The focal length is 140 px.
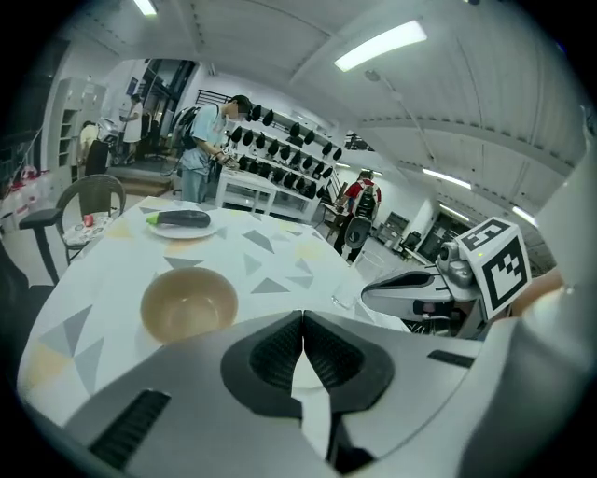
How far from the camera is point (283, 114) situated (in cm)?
178.0

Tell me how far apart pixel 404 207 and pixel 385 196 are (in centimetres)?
80.0

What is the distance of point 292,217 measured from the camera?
3.072m

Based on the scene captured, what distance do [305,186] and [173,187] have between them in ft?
8.522

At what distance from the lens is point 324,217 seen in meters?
2.988

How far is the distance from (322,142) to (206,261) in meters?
2.877

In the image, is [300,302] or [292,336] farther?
[300,302]

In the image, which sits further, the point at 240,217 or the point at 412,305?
the point at 240,217

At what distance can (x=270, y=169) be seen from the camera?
7.323 feet

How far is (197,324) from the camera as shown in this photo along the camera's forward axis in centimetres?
14.7

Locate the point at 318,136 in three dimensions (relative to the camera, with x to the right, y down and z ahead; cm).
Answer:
(31.6, -188.0, 219.2)

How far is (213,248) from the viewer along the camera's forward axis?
293 mm

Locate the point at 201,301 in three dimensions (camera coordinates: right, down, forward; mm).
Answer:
(-144, 88, 171)

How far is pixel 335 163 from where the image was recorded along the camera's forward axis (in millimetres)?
2588

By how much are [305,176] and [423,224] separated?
4.441m

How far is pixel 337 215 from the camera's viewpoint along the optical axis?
2.407 metres

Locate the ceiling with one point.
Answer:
(280, 65)

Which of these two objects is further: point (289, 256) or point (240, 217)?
point (240, 217)
